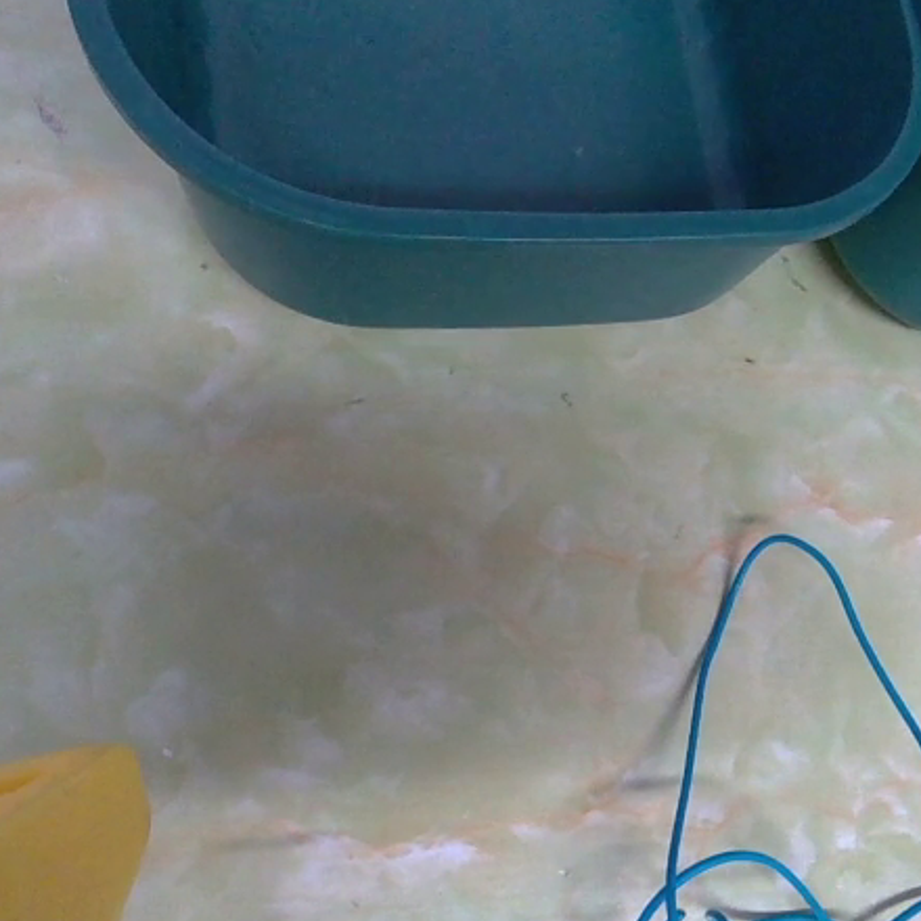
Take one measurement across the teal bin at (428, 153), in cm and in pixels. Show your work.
Physical size ≈ 13.9 cm
Edge pixels: (160, 153), (917, 153)
Size in the image = 917 - 160 = 757 px
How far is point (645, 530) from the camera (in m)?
0.200
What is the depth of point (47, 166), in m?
0.186
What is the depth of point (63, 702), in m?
0.160
